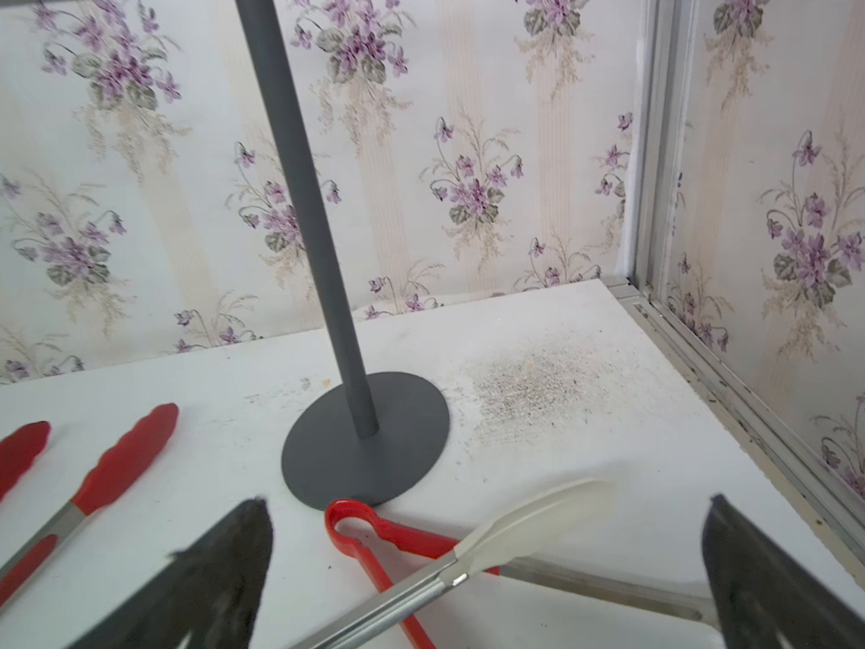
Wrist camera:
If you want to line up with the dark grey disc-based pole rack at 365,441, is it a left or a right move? left
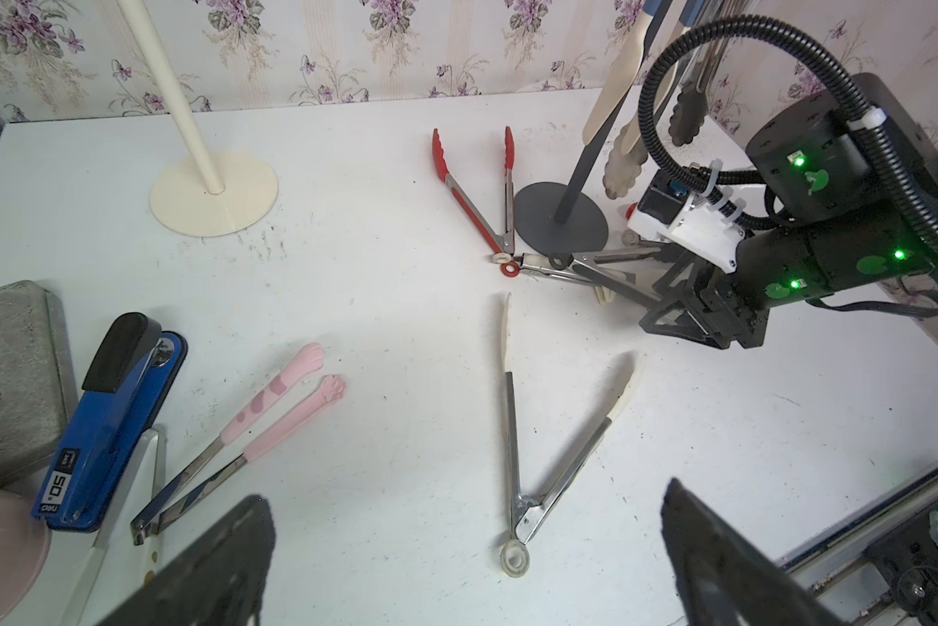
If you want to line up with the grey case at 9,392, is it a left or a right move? left
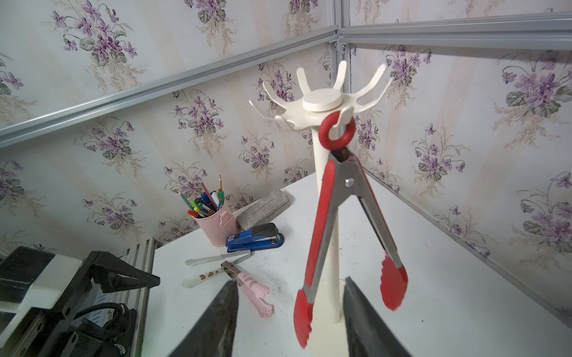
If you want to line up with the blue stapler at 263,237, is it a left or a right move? left
